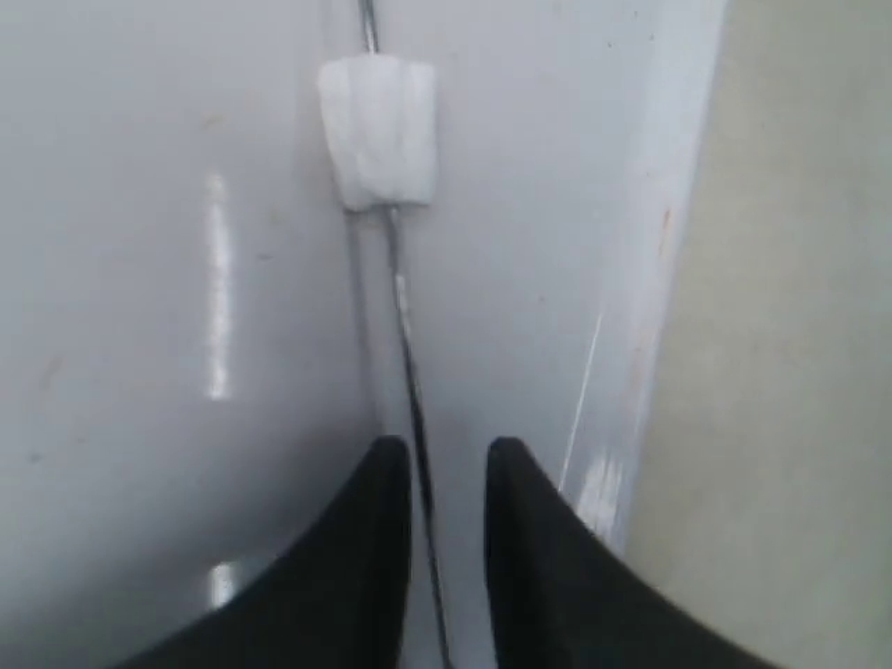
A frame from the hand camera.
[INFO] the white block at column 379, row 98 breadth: 22 mm
